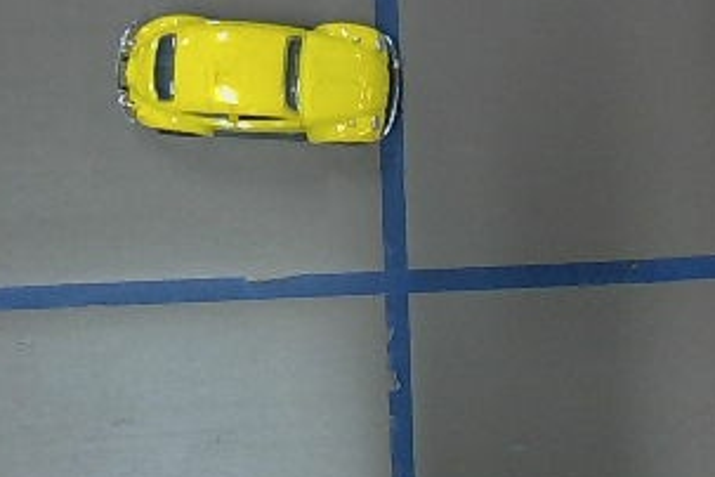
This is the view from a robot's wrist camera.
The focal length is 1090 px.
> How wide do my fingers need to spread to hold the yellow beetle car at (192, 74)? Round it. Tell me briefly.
About 4 cm across.
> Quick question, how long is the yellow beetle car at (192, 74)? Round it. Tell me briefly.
Roughly 11 cm at its longest.
